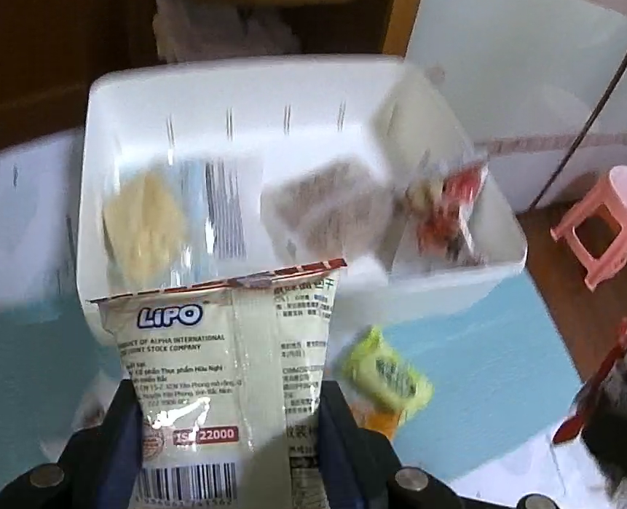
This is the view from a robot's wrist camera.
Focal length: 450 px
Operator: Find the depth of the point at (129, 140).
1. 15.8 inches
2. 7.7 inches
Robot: 1
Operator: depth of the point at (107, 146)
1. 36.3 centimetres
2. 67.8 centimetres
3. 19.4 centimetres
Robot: 1
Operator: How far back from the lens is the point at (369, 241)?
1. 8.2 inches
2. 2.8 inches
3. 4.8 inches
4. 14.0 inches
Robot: 4
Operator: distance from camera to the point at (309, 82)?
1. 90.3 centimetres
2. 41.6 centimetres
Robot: 2
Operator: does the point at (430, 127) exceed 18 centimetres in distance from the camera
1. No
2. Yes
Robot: 2
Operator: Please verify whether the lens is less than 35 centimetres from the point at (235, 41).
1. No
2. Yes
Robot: 1
